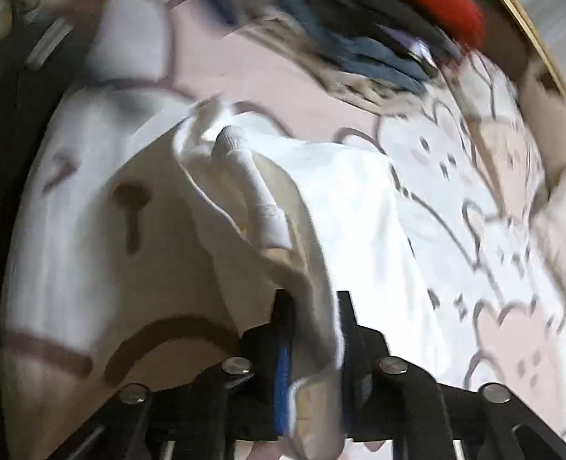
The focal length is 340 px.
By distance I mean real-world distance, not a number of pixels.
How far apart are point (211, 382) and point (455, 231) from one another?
0.354 metres

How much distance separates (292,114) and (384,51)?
0.183 metres

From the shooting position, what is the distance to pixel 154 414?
0.069 metres

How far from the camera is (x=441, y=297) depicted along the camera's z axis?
10.32 inches

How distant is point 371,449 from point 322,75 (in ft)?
1.068

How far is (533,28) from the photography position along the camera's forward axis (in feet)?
2.091

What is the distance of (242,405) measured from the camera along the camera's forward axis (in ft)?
0.232

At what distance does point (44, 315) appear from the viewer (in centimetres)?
10.3

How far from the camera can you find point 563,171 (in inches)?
28.18

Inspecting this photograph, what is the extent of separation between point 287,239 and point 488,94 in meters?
0.794

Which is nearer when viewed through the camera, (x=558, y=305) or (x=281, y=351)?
(x=281, y=351)

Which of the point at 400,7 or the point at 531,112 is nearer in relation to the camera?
the point at 400,7

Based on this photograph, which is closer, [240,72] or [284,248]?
[284,248]

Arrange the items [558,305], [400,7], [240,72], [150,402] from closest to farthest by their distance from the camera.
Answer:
[150,402]
[240,72]
[400,7]
[558,305]

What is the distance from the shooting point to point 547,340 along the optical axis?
0.393m

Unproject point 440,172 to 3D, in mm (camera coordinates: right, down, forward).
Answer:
(214, -77, 420)

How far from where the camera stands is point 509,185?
1.895 feet

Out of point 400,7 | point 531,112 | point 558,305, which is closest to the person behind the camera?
point 400,7

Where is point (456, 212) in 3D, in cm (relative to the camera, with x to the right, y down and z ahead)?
(21.8, -2.0, 38.6)

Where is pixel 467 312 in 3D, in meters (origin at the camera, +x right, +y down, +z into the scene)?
(0.172, 0.080, 0.278)

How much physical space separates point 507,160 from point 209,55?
65.4 cm

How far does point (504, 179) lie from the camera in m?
0.576

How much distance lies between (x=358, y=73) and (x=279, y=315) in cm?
33.2
